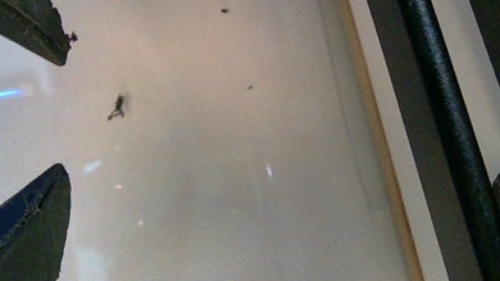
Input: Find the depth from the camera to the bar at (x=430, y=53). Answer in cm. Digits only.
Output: 9
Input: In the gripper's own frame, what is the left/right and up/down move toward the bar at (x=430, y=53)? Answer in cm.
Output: right by 3 / up by 3
